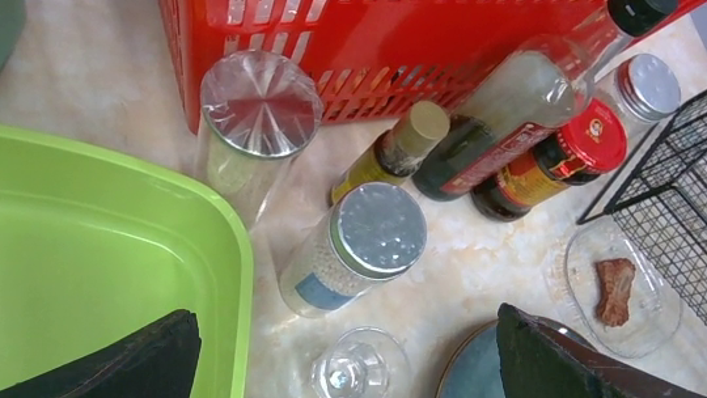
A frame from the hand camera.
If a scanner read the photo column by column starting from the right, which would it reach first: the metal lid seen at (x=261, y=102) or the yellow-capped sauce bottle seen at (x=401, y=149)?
the yellow-capped sauce bottle

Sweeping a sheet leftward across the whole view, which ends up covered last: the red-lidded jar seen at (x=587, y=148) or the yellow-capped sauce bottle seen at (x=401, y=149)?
the yellow-capped sauce bottle

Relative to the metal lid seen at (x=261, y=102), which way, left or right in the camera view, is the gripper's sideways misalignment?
right

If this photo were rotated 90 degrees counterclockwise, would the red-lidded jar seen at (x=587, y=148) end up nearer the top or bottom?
top

